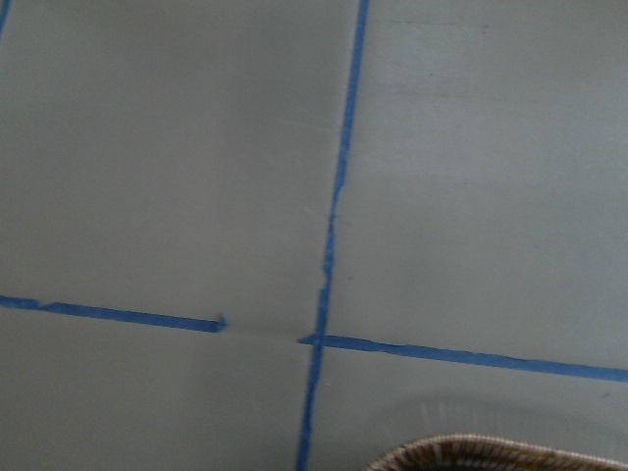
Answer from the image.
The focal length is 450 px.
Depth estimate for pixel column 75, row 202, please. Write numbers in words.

forty-five centimetres

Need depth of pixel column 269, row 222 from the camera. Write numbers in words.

forty-three centimetres

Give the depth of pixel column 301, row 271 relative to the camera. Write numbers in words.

forty-two centimetres

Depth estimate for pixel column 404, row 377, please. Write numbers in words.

thirty-nine centimetres

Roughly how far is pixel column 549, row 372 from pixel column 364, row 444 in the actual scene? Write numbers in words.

seventeen centimetres

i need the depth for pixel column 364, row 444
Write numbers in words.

thirty-eight centimetres

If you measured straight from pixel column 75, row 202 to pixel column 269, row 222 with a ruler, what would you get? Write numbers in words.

twenty centimetres

